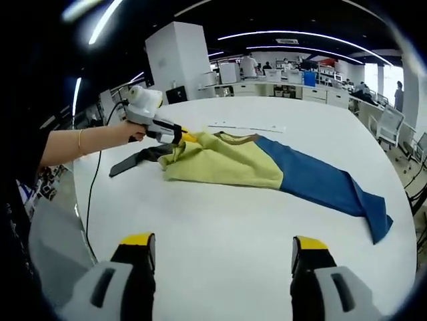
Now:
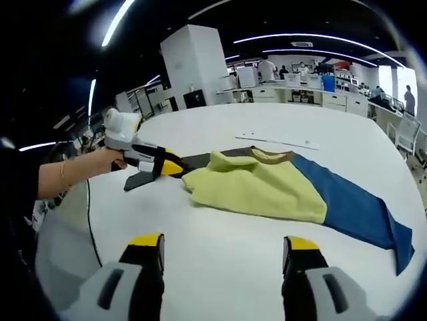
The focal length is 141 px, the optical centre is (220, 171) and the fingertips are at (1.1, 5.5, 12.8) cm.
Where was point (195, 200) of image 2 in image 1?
[169, 176]
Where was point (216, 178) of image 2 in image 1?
[187, 158]
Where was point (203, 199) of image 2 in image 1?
[176, 175]
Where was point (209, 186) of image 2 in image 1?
[180, 165]
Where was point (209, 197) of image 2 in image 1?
[181, 173]
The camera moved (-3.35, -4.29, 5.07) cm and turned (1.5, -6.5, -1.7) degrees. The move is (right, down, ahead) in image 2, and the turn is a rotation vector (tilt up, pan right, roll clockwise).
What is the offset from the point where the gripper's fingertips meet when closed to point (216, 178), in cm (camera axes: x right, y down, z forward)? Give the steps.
Match in image 1: (187, 158)
Lens distortion: small
Corrected for the turn = (187, 158) rotated by (-1.5, 6.5, 1.7) degrees = (204, 161)
Shift in y = 161 - 178 = -17 px
Pixels from centre = 161 - 171 = -10 px
Depth = (focal length * move down - pixels from centre * move ahead) / shift = (141 * (-4.29) - (-10) * 5.07) / (-17) = (-604.89 - (-50.7)) / (-17) = -554.19 / (-17) = 32.6 cm
Right of the camera: about -0.9 cm
Down from the camera: about 1.8 cm
Offset = (right, down, depth) - fingertips = (-0.9, 1.8, 32.6) - (1.1, 5.5, 12.8) = (-2.0, -3.7, 19.8) cm
Would the fingertips close on that exact spot? no
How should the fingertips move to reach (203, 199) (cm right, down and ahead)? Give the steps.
Match in image 1: (176, 175)
Lens distortion: small
Corrected for the turn = (176, 175) rotated by (-1.5, 6.5, 1.7) degrees = (193, 177)
Shift in y = 177 - 199 = -22 px
Pixels from centre = 177 - 171 = 6 px
Depth = (focal length * move down - pixels from centre * move ahead) / shift = (141 * (-4.29) - 6 * 5.07) / (-22) = (-604.89 - 30.42) / (-22) = -635.31 / (-22) = 28.9 cm
Right of the camera: about -3.5 cm
Down from the camera: about 5.9 cm
Offset = (right, down, depth) - fingertips = (-3.5, 5.9, 28.9) - (1.1, 5.5, 12.8) = (-4.6, 0.4, 16.1) cm
Would the fingertips close on that exact spot? no
